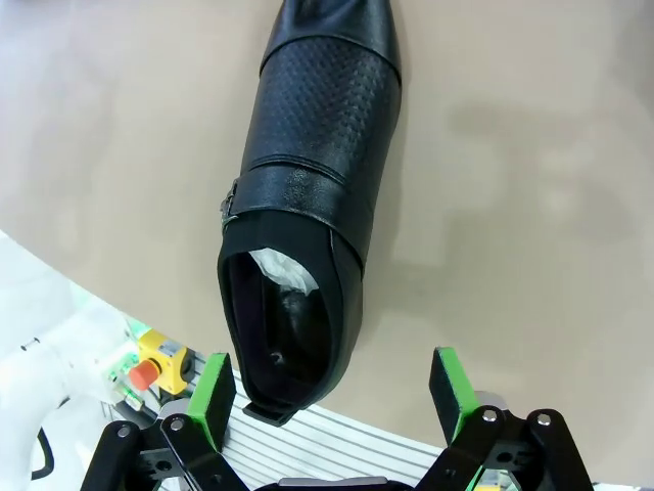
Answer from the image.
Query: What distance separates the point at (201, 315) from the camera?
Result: Around 317mm.
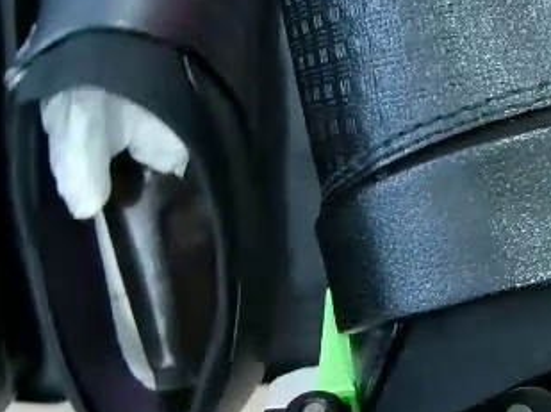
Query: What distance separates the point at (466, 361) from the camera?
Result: Around 88mm.
